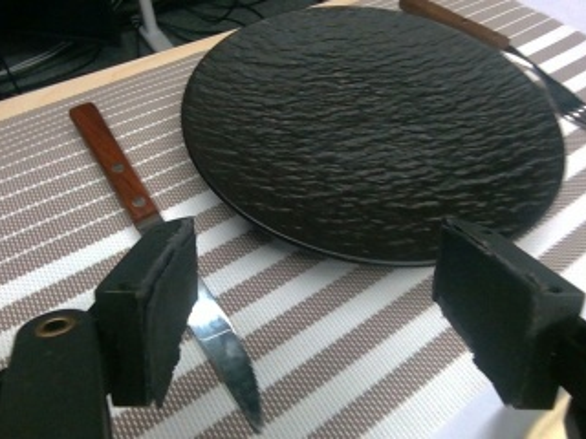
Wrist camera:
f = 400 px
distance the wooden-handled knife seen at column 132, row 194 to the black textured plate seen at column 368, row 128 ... 136 millimeters
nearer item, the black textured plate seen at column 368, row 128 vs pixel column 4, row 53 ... The black textured plate seen at column 368, row 128
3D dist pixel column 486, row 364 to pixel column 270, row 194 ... 126 millimeters
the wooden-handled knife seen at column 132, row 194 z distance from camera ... 198 millimeters
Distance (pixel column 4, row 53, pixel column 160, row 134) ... 1491 millimeters
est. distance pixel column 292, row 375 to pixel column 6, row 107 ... 265 millimeters
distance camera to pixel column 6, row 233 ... 187 millimeters
